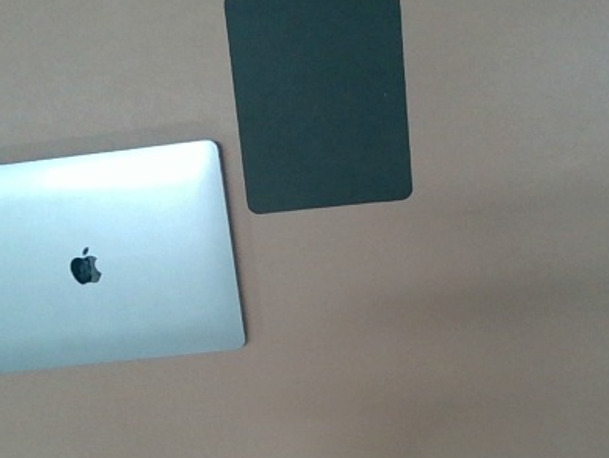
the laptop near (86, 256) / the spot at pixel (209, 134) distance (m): 0.175
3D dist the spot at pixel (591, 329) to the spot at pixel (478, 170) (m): 0.208
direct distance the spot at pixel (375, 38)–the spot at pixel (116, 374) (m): 0.428
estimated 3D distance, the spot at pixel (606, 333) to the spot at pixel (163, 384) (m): 0.469
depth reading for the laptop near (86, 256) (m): 0.606
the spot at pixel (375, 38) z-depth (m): 0.578
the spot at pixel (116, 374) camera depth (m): 0.627
